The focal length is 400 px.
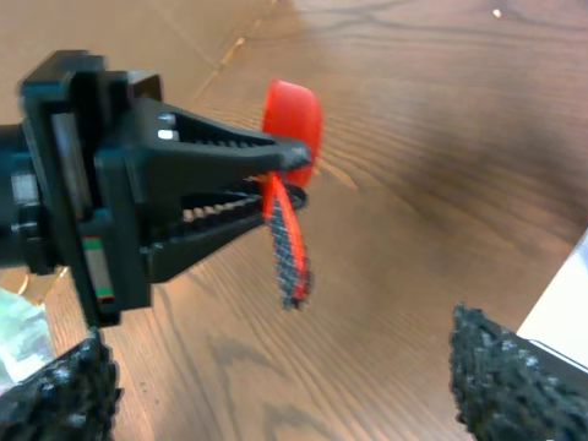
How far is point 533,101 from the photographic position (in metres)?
0.348

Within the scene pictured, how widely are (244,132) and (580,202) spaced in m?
0.247

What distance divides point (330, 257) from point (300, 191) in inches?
8.20

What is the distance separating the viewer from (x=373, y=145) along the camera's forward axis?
43.3cm

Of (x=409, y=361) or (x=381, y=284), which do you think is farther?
(x=381, y=284)

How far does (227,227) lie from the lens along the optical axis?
0.530ft

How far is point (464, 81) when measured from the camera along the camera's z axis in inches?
15.88

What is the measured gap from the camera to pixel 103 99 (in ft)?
0.437

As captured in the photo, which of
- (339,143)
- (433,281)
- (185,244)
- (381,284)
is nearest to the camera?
(185,244)

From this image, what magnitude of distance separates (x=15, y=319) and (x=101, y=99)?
81.1 cm

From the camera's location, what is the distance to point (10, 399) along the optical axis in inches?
2.59

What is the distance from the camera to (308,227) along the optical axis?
42.4 centimetres

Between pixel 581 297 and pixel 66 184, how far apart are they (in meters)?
0.267

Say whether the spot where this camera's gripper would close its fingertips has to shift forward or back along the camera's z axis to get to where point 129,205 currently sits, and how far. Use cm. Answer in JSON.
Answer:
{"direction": "forward", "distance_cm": 3.7}

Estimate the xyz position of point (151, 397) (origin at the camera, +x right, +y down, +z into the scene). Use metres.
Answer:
(-0.158, 0.196, 0.429)

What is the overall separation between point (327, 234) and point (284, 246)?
26.9 cm

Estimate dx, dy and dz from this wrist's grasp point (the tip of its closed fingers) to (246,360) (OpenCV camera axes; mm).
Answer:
(-39, 100, 284)

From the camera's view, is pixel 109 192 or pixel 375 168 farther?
pixel 375 168

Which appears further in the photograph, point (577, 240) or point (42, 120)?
point (577, 240)

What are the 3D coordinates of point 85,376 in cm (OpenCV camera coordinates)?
(-4.5, 3.4, 8.3)

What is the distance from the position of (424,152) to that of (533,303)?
0.171 m

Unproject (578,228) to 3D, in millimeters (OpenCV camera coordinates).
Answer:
(190, 5, 277)

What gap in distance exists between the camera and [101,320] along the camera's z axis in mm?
155

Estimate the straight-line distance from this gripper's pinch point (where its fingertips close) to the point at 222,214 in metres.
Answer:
0.085

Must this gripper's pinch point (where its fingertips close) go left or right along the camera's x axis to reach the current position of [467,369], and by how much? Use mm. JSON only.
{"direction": "right", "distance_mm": 41}

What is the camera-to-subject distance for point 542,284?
0.272 m

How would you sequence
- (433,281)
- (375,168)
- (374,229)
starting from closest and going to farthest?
(433,281), (374,229), (375,168)
